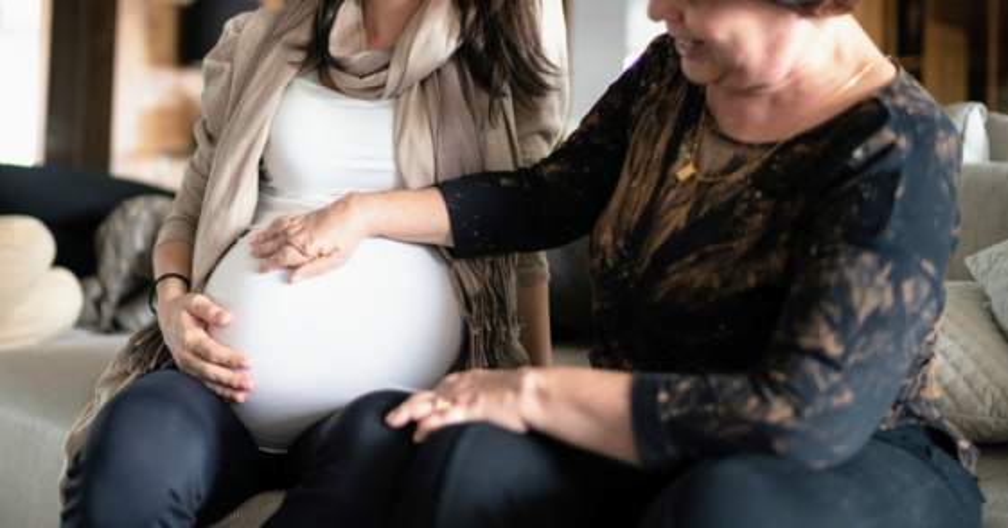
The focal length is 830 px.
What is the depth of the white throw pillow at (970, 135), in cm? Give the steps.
Edges: (966, 101), (966, 163)
Real span ≈ 10.9 cm
Span in pixels = 163 − 101 = 62 px
Depth = focal length × real span / span in pixels = 830 × 10.9 / 62 = 145.9 cm
